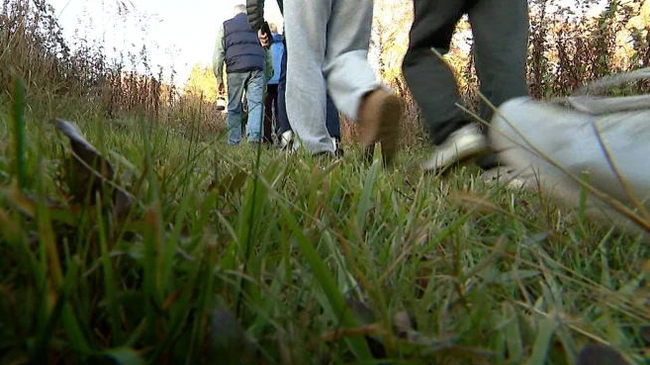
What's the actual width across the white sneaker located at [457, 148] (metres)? 0.09 metres.
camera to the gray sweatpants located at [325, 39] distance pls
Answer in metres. 2.84 metres.
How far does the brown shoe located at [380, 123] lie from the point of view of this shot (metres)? 2.22 metres.
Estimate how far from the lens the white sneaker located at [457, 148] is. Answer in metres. 2.03 metres.
